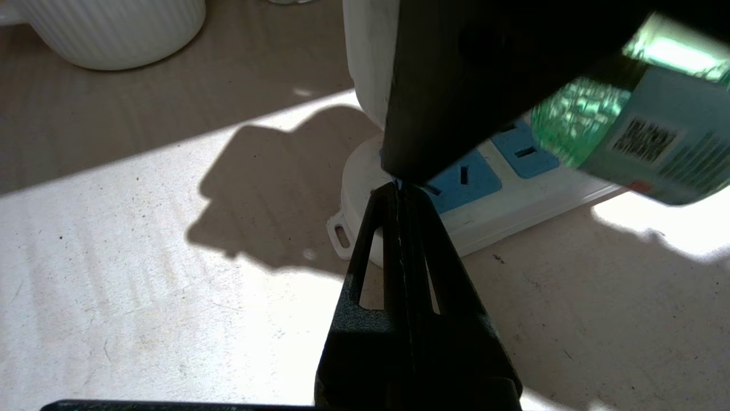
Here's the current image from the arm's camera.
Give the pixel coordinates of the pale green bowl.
I'd need a view that shows the pale green bowl, and this one doesn't.
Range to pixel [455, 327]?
Roughly 0.075 m.
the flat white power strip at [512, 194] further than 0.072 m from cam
yes
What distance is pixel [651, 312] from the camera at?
Close to 0.162 m.
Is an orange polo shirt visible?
no
